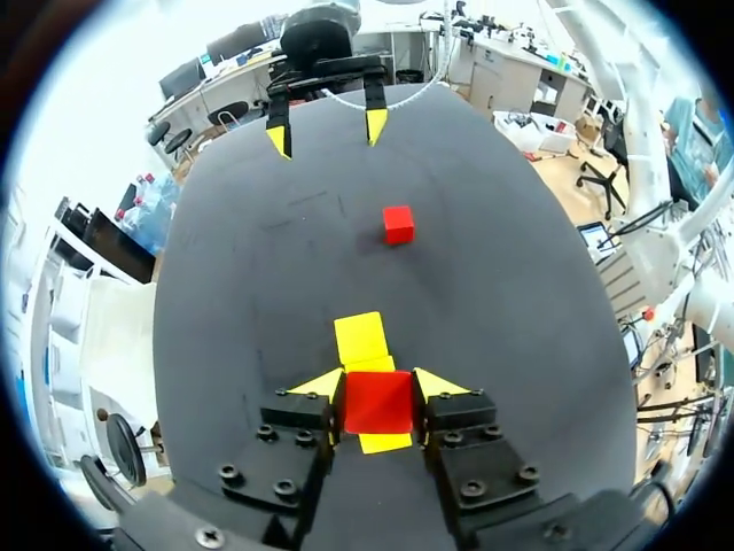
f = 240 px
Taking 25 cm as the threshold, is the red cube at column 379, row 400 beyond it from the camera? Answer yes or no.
no

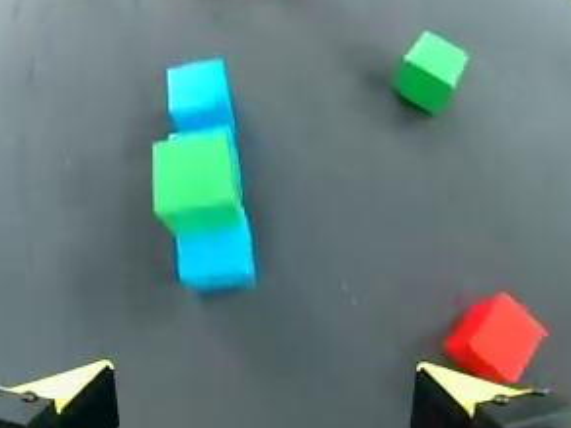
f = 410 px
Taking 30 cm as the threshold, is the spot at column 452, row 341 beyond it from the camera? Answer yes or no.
no

